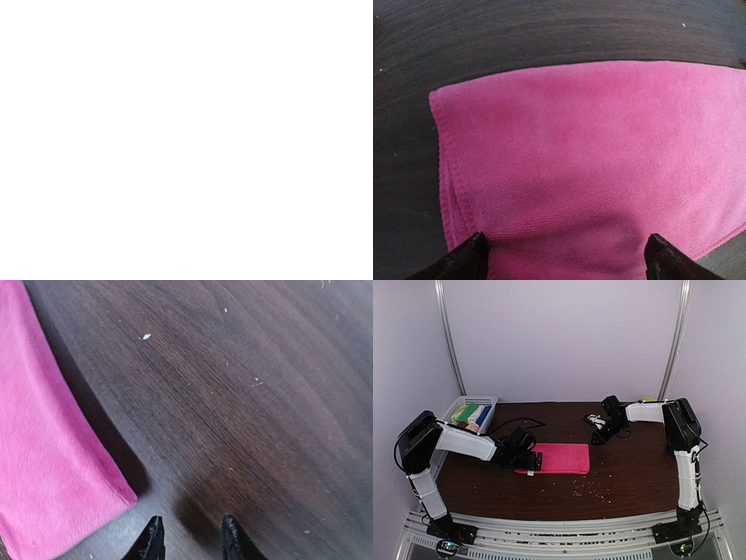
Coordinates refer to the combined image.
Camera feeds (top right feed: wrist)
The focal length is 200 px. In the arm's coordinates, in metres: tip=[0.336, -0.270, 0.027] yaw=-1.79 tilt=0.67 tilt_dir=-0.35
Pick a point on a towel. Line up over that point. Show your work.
Towel: at (595, 157)
Where the gripper would land: (566, 246)
Offset right in the picture ≈ 0.015 m
Offset up in the picture ≈ 0.048 m
Picture right, in the arm's axes = (cos(yaw), sin(yaw)) = (cos(-1.79), sin(-1.79)) = (-0.217, -0.976)
Picture up, in the arm's axes = (-sin(yaw), cos(yaw)) = (0.976, -0.217)
Move = offset right * picture right + offset up * picture up = 0.015 * (-0.217, -0.976) + 0.048 * (0.976, -0.217) = (0.044, -0.025) m
Target = tip + move = (0.336, -0.270) + (0.044, -0.025) = (0.380, -0.295) m
Length of the move = sqrt(0.044^2 + (-0.025)^2) = 0.051 m
Lined up already (within 0.02 m)? 0.051 >= 0.02, so no
